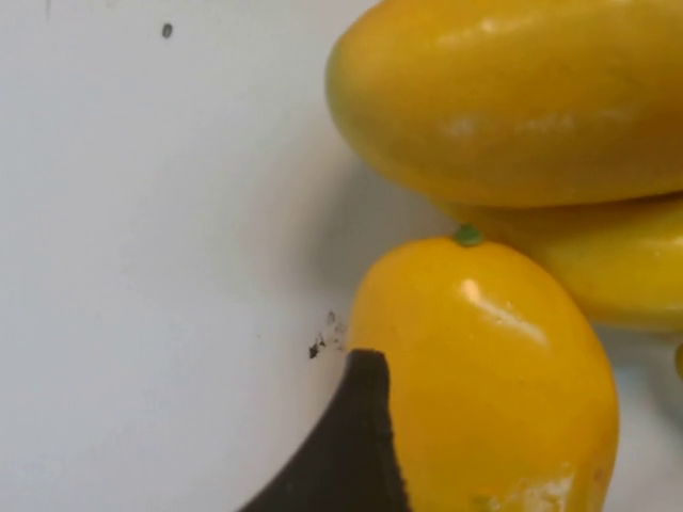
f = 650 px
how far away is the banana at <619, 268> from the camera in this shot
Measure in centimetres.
15.2 cm
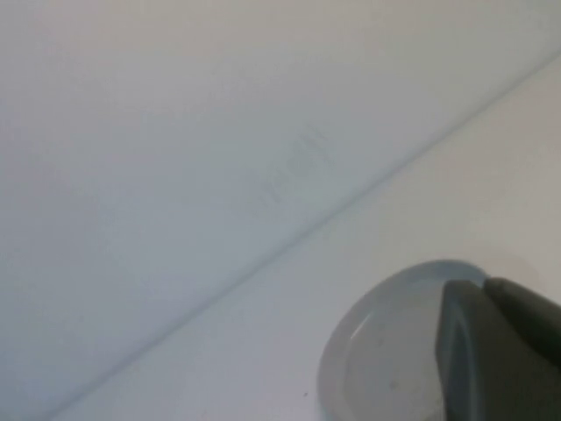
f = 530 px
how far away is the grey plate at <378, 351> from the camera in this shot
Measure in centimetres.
49.2 cm
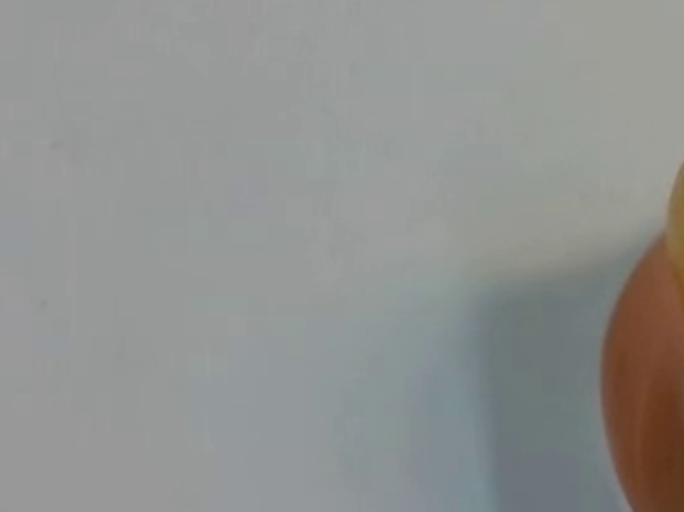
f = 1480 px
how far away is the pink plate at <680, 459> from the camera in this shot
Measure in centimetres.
28.0 cm
